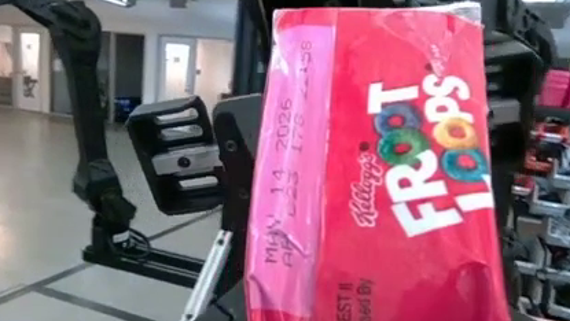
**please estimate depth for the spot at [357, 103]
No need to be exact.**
It's 3 inches away.

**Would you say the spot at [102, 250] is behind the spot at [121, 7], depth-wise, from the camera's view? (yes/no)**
no

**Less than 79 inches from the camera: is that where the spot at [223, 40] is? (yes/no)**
no

